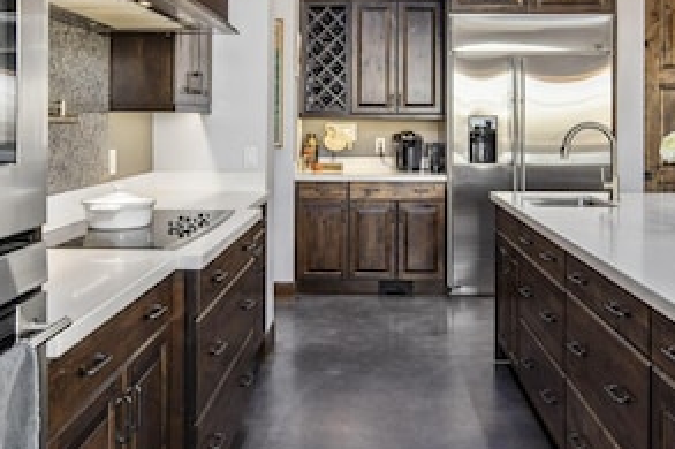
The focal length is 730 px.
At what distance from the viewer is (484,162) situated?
17.9 feet

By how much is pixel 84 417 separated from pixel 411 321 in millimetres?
3558

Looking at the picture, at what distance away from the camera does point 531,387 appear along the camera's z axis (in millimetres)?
3221

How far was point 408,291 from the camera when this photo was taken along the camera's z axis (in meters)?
5.75

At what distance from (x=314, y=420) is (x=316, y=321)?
1625mm

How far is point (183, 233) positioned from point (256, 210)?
0.87 meters

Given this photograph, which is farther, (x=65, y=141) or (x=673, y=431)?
(x=65, y=141)

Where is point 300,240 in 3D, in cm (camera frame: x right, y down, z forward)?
(-28, 10, 568)

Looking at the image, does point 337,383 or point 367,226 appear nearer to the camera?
point 337,383

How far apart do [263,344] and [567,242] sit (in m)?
2.12

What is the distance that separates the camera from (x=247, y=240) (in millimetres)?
3091

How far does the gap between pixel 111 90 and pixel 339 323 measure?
232 centimetres

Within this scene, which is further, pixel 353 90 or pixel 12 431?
pixel 353 90

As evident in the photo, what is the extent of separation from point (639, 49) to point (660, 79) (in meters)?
0.29

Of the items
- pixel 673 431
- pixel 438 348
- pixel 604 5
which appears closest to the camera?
pixel 673 431

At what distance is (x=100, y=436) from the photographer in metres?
1.62

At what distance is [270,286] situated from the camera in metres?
4.43

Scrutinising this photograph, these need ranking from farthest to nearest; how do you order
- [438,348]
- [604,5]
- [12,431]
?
1. [604,5]
2. [438,348]
3. [12,431]

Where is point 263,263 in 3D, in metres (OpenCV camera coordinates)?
(-0.37, 0.18, 3.82)

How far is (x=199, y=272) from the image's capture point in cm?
223

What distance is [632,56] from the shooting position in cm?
548

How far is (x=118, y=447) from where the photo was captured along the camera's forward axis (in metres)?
1.74

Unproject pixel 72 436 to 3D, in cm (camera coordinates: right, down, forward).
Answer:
(-50, 39, 147)
